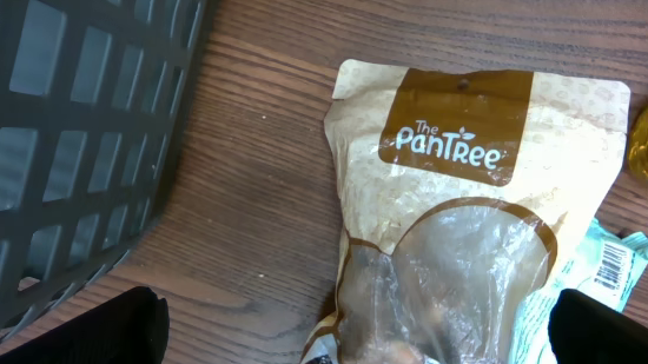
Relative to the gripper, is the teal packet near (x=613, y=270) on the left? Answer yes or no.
no
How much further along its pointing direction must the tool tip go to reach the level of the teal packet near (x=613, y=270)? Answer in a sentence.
To be level with the teal packet near (x=613, y=270), the gripper must still advance 100 mm.
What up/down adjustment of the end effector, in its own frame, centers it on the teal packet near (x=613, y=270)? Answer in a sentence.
The TCP, moving up or down in the end effector's frame to center on the teal packet near (x=613, y=270), needs to go 71 mm down.
